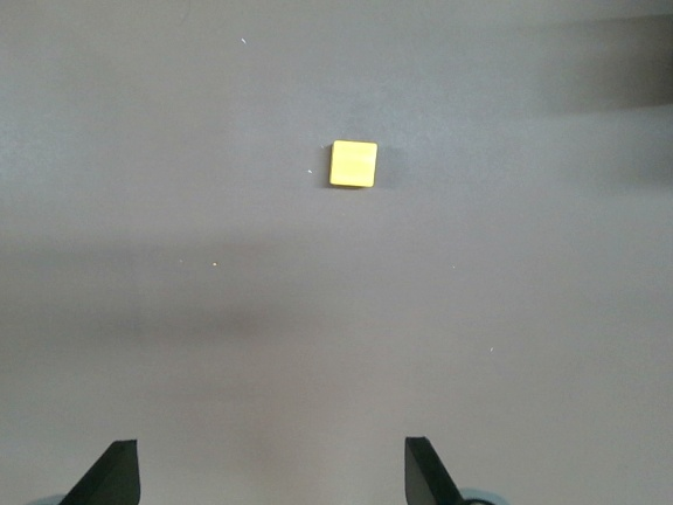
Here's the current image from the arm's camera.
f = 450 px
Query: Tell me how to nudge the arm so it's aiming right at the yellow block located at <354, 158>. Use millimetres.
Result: right by 76 mm, up by 161 mm
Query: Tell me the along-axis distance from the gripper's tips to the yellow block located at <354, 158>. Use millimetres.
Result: 382 mm
